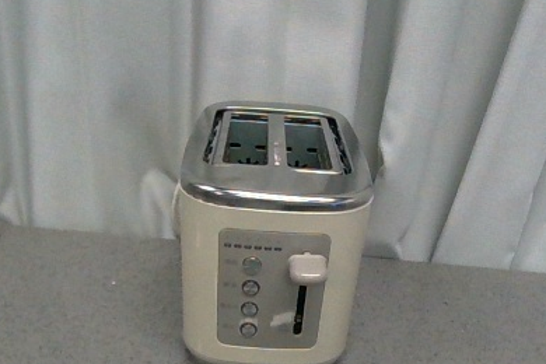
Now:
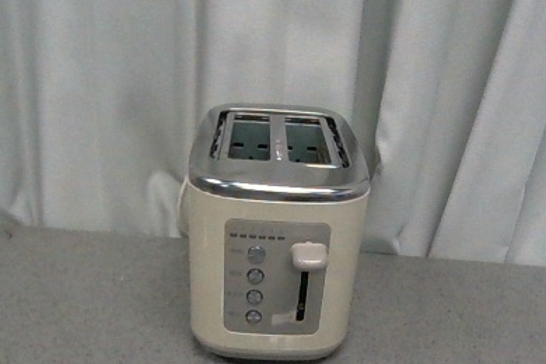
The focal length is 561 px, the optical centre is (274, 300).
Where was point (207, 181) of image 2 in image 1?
[201, 188]
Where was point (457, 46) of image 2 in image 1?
[465, 44]
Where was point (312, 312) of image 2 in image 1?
[310, 326]
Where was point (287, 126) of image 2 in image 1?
[287, 127]
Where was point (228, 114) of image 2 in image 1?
[225, 113]
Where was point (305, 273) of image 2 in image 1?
[303, 287]
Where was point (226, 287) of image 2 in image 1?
[219, 299]
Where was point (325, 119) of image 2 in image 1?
[326, 120]
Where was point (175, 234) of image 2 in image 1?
[170, 235]
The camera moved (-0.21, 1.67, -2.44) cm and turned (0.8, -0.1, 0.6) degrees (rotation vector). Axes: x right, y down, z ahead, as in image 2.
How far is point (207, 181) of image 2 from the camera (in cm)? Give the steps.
In image 1: (201, 188)
Lens distortion: small
Without the rotation = (201, 188) rotated by (-0.8, 0.1, -0.6) degrees = (201, 197)
Shift in y = 197 − 181 = 16 px
Pixels from centre = 197 − 300 = -103 px
Depth = (focal length × move down − pixels from centre × move ahead) / shift = (561 × 1.67 − (-103) × (-2.44)) / 16 = (936.87 − 251.32) / 16 = 685.55 / 16 = 42.8 cm
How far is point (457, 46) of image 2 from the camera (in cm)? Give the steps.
In image 1: (465, 44)
Lens distortion: small
Without the rotation = (465, 44) rotated by (-0.8, 0.1, -0.6) degrees = (462, 51)
Shift in x = 462 − 457 = 5 px, too small to triangulate
Estimated depth ≈ 58.8 cm
